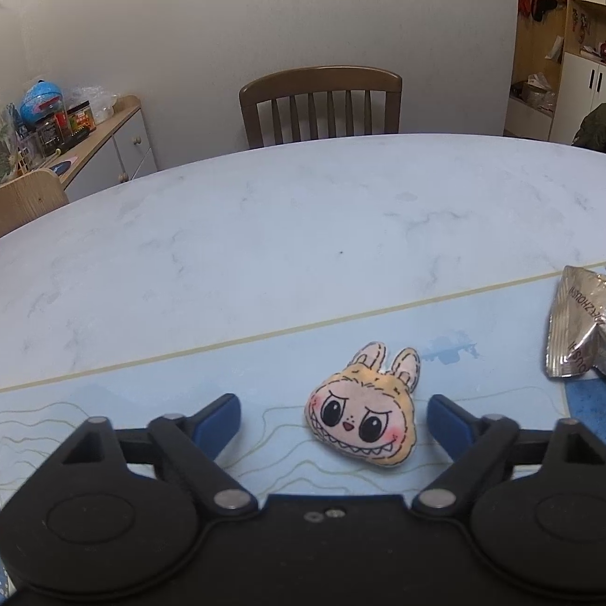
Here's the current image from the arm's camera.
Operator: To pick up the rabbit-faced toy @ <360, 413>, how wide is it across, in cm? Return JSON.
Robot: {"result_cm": 5}
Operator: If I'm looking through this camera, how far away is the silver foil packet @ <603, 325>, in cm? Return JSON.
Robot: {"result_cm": 16}
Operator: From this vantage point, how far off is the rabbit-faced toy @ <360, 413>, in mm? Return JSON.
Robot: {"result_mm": 142}
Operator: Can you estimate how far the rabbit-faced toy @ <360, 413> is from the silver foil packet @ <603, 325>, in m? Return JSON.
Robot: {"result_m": 0.15}
